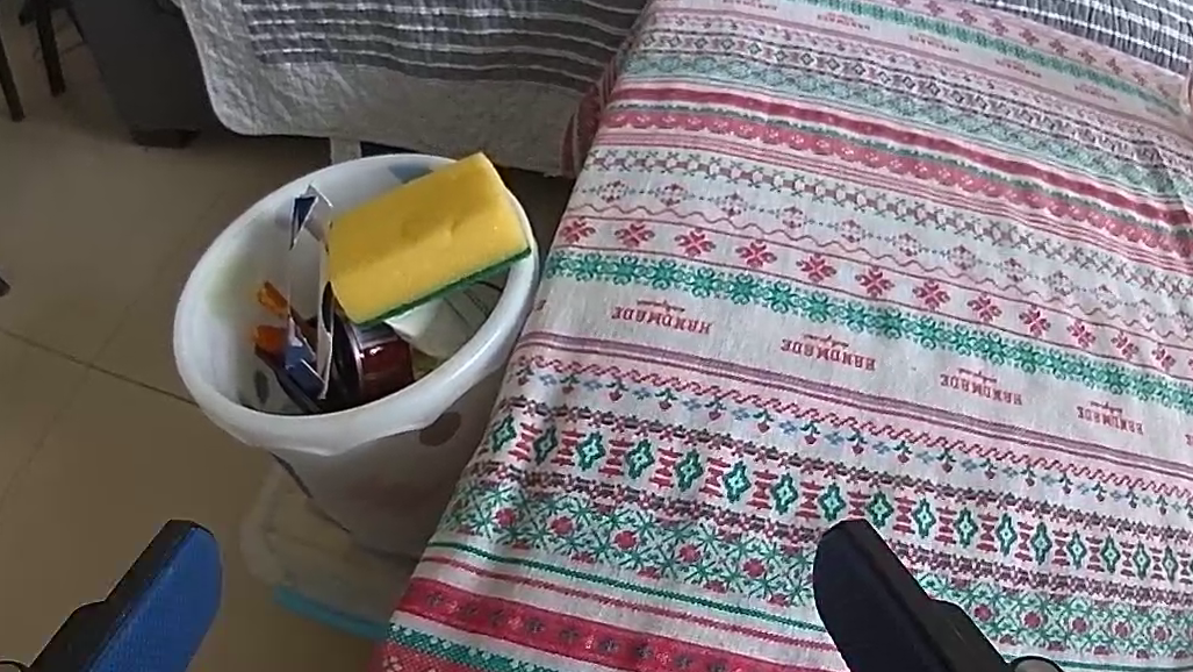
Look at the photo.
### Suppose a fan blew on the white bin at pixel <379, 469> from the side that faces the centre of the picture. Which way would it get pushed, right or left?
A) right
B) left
B

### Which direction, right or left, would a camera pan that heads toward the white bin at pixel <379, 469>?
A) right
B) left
B

